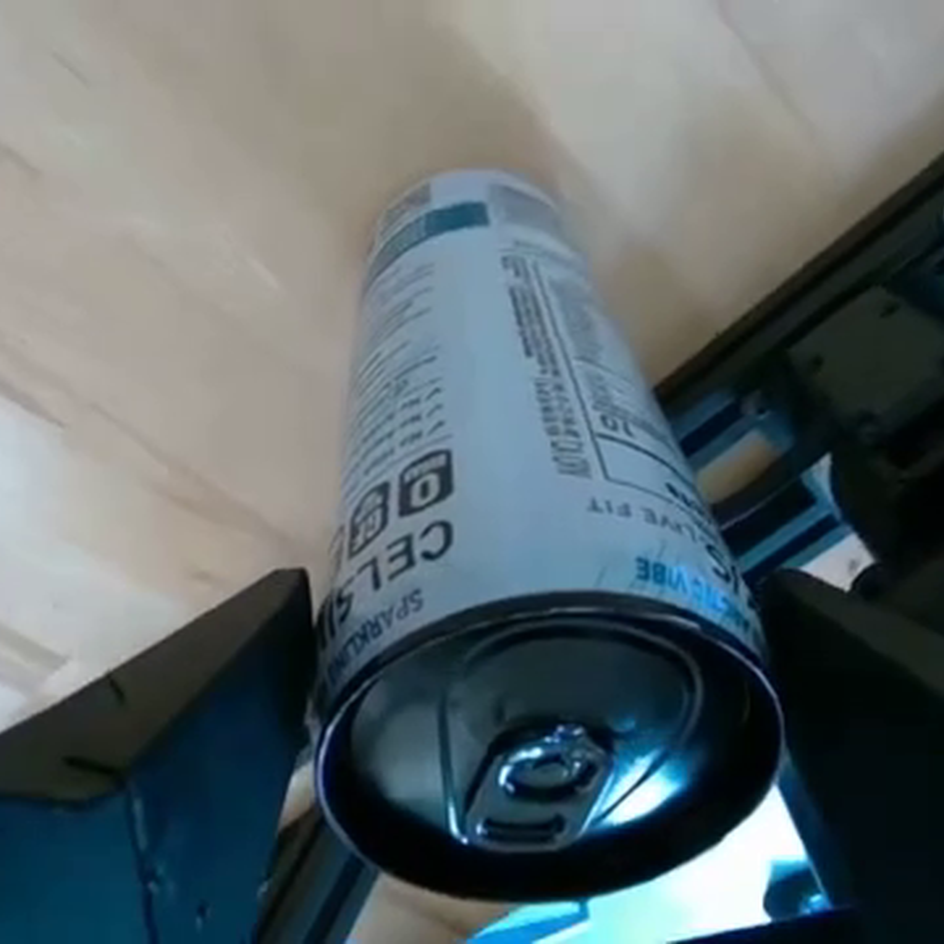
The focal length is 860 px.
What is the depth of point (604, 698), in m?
0.096
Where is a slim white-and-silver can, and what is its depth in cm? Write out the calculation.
Location: (504, 449)
Edge pixels: (342, 523), (729, 556)
Size in pixels = √((729 - 342)² + (556 - 523)²) = 388 px
True size ≈ 4.9 cm
Depth = focal length × true size / size in pixels = 860 × 4.9 / 388 = 10.9 cm
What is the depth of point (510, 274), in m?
0.153
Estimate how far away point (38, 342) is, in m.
0.230
